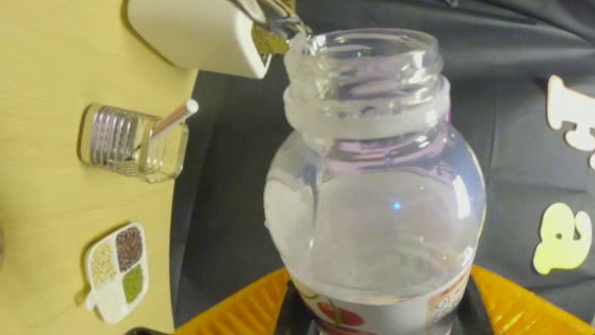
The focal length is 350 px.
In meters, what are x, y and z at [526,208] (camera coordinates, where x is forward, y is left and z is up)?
(0.805, -0.612, -0.150)

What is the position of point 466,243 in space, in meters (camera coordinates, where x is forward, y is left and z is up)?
(0.084, -0.044, -0.025)

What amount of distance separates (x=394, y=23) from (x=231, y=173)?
2.159 ft

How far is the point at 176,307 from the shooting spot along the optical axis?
0.767 meters

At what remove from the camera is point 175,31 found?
39.7 centimetres

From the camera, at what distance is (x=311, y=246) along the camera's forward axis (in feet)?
0.299

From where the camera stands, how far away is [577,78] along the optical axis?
2.861ft

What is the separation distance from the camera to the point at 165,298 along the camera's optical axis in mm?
639

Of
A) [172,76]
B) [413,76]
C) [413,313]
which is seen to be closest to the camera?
[413,76]

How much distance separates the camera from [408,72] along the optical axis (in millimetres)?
71

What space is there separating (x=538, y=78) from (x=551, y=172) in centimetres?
35.8

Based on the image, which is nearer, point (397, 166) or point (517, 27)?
point (397, 166)

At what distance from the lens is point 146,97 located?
0.497 m

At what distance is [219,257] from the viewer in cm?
79.4

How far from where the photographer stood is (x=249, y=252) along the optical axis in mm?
795

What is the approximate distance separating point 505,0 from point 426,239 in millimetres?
1149

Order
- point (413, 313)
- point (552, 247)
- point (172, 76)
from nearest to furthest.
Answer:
point (413, 313)
point (172, 76)
point (552, 247)

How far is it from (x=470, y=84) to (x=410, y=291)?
0.956m

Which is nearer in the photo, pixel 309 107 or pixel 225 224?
pixel 309 107

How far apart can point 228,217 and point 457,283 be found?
756 mm

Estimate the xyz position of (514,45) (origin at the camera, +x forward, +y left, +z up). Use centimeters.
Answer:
(89.2, -67.8, 44.7)

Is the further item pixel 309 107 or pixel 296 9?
pixel 296 9

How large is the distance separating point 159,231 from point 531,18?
1.289 m
